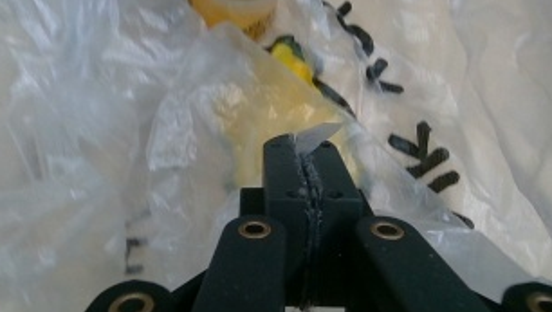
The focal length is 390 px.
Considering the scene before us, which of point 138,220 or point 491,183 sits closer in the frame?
point 138,220

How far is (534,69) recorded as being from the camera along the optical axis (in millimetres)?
197

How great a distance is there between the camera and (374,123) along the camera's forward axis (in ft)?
0.56

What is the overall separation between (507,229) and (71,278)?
0.538 feet

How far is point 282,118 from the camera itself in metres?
0.16

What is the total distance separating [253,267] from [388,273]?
0.02 m

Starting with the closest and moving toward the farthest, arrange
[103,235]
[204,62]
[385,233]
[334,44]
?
[385,233], [103,235], [204,62], [334,44]

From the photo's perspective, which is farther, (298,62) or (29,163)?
(298,62)

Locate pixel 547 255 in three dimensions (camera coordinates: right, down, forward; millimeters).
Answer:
(107, 39, 159)

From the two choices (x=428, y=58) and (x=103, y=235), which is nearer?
(x=103, y=235)

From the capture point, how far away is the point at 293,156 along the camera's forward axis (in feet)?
0.33

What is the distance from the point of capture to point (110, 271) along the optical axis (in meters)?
0.13

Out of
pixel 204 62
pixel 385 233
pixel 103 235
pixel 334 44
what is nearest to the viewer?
pixel 385 233

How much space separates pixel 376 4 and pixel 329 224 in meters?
0.16

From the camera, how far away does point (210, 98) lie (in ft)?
0.50

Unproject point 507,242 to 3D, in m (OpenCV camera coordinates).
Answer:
(0.092, 0.034, 0.159)

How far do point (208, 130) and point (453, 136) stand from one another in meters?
0.11

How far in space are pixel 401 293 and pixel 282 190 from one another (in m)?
0.03

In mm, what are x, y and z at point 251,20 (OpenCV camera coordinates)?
(-11, -58, 166)

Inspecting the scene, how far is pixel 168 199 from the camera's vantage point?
13.7 cm

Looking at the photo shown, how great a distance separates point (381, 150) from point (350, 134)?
1.4 cm

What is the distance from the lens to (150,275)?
125 millimetres

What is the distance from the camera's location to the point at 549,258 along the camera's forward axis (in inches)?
6.24
